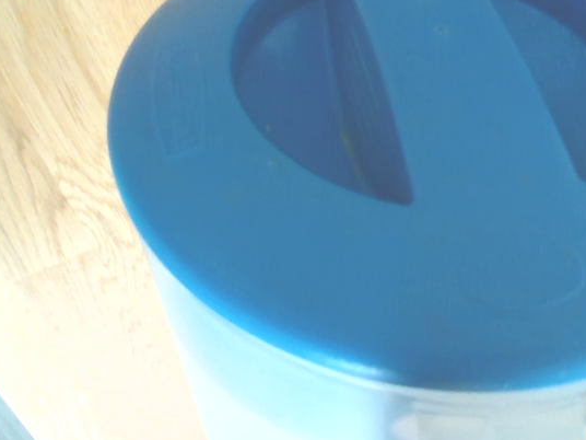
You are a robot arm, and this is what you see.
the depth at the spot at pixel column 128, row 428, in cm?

Estimated at 43.5 cm.

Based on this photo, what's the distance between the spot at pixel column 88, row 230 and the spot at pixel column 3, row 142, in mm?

The distance is about 63 mm.

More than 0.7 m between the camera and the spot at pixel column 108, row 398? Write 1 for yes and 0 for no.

0

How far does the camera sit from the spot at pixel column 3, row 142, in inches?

Roughly 13.5 in.

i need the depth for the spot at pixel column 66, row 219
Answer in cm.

Around 36.5 cm.

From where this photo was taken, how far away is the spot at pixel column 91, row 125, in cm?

I'd estimate 34.4 cm.

